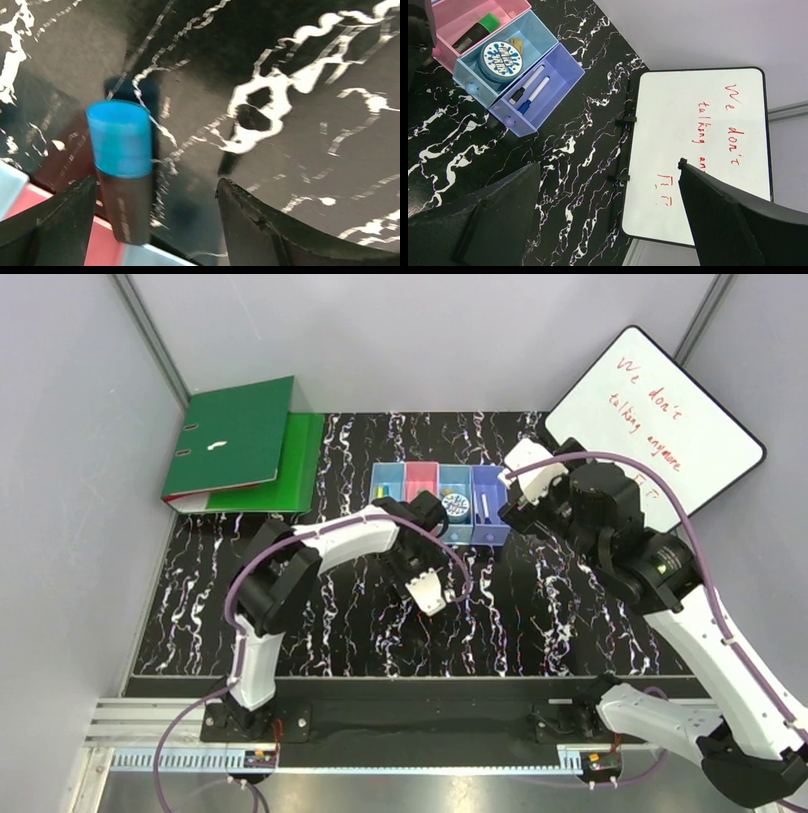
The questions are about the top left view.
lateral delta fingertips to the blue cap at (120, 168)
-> 16 mm to the left
